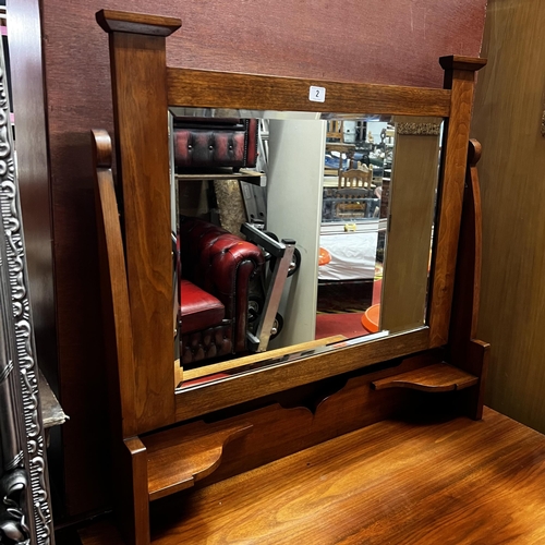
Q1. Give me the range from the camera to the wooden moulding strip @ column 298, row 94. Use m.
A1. 1.43

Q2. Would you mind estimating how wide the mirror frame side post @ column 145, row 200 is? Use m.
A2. 0.07

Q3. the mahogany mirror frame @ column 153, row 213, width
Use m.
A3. 0.74

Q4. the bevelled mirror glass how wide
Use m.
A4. 0.57

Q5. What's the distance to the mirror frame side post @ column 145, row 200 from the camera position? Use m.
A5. 1.32

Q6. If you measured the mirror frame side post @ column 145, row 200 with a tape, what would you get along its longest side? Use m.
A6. 0.63

